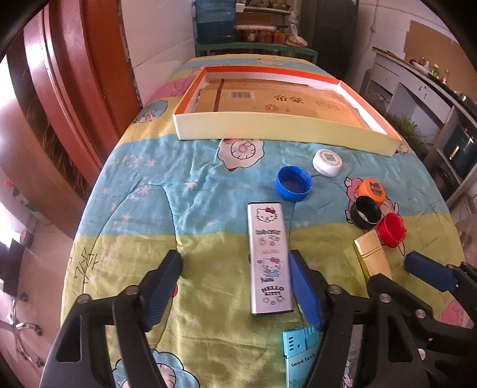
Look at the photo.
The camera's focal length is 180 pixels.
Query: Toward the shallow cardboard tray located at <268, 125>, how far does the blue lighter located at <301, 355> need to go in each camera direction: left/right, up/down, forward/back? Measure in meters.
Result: left by 0.004 m / up by 0.170 m / forward by 0.102 m
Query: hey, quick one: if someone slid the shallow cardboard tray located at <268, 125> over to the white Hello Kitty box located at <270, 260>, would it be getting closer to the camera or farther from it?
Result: closer
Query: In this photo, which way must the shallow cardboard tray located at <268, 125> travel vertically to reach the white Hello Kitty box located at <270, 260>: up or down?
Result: down
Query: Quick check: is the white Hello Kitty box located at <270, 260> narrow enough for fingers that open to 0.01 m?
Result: no
